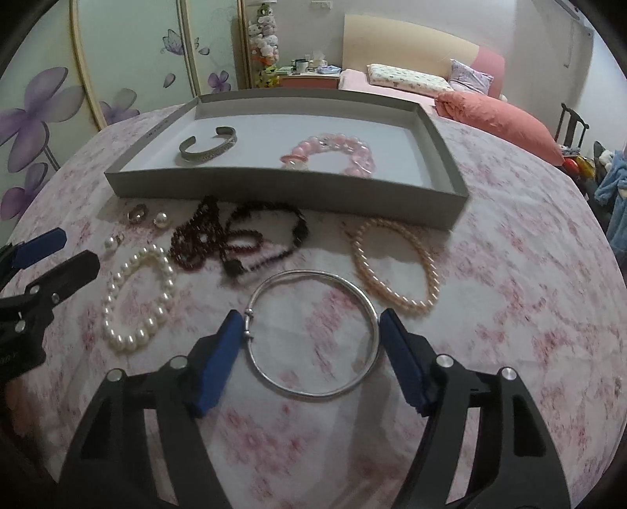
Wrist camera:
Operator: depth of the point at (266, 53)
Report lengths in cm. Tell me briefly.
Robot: The camera is 140.8 cm from the point at (266, 53).
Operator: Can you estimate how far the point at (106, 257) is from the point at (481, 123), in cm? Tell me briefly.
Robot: Roughly 124.1 cm in a straight line.
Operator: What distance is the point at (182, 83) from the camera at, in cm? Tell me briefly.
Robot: Its depth is about 102.2 cm.
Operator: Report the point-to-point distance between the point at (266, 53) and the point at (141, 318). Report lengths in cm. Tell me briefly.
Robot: Straight line: 213.4 cm.
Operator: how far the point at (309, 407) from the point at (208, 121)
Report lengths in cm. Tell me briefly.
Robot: I'd say 34.6 cm.
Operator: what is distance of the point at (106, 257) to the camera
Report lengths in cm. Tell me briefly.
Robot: It's roughly 14.5 cm from the lens.
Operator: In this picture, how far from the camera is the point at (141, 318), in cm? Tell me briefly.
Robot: It's roughly 11.8 cm from the lens.
